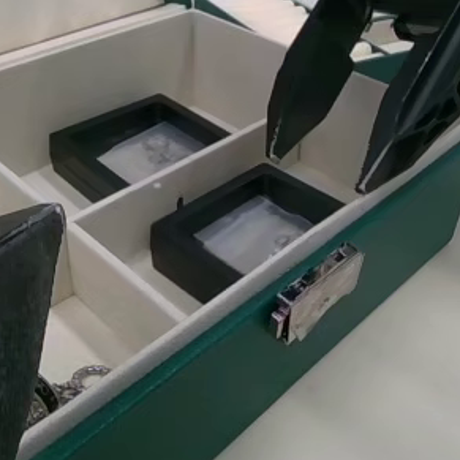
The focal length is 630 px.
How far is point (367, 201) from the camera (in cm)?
19.4
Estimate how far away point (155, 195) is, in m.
0.244
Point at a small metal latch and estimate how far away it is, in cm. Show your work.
Location: (309, 297)
Opposite edges: (275, 331), (358, 251)
Size in pixels = √((358 − 275)² + (331 − 251)²) = 115 px
Actual size ≈ 3.4 cm
Depth = focal length × actual size ÷ size in pixels = 630 × 3.4 ÷ 115 = 18.6 cm
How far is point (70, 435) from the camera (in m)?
0.133
